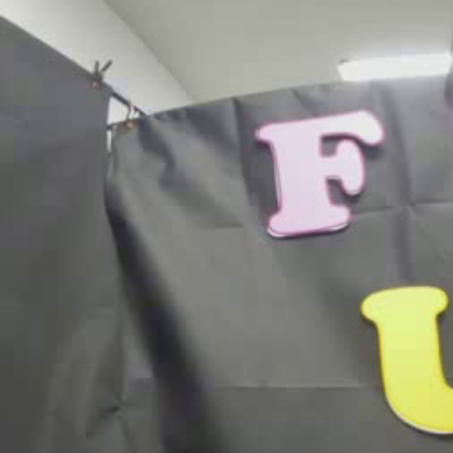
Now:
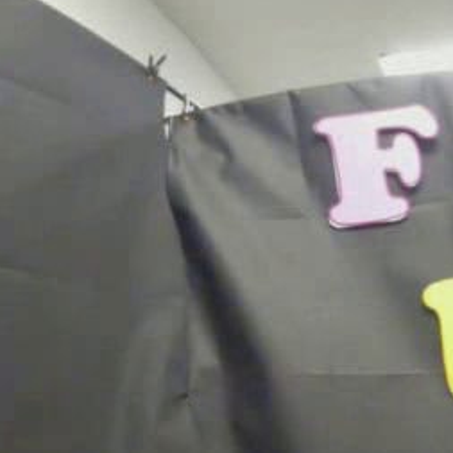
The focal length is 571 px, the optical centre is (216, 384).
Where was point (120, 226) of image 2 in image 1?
[54, 235]
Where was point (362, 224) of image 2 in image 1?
[302, 233]
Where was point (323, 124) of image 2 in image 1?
[265, 131]
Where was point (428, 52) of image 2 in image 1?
[389, 59]
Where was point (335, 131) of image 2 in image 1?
[277, 138]
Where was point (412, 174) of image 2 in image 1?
[355, 182]
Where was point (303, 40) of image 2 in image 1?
[262, 48]
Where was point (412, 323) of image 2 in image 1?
[351, 334]
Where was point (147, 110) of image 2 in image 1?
[89, 117]
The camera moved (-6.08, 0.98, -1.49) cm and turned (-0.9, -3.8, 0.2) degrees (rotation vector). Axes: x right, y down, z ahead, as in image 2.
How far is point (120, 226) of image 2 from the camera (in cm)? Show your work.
Same point in image 1: (54, 235)
Lens distortion: too large to triangulate
Depth: about 113.8 cm
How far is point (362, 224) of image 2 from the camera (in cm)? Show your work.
Same point in image 1: (302, 233)
Lens distortion: too large to triangulate
Depth: about 125.6 cm
